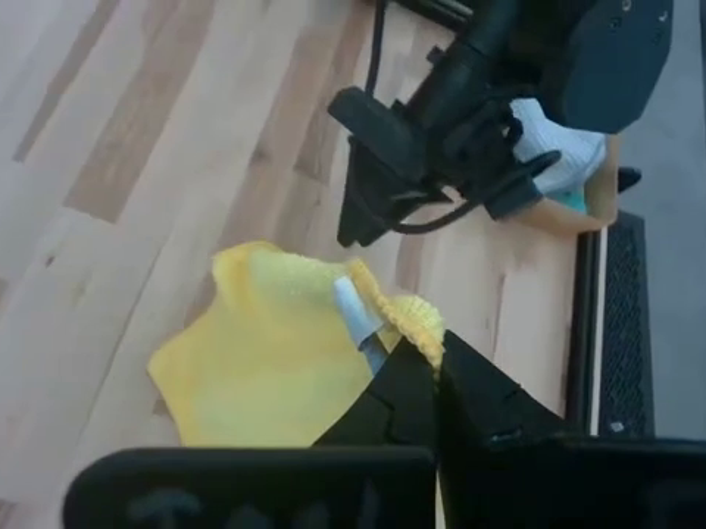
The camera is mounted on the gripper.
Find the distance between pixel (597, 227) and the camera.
0.531 metres.

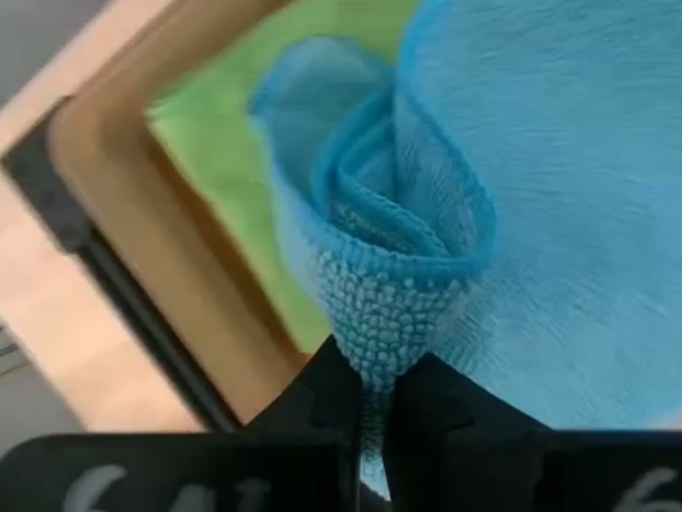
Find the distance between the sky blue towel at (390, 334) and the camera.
0.081 metres.

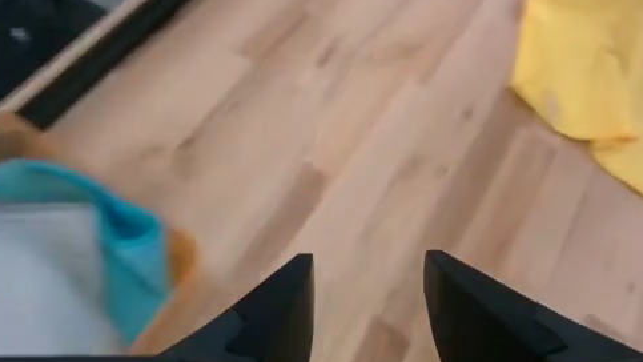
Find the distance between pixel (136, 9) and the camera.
0.415 metres.

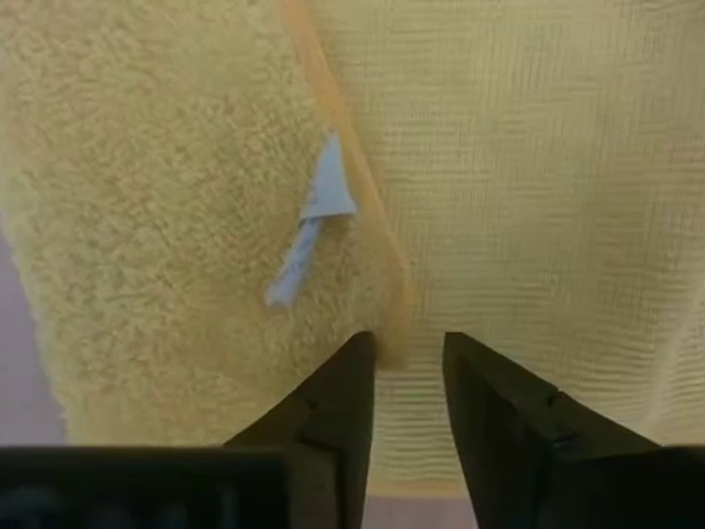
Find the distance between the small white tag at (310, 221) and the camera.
0.109 metres.

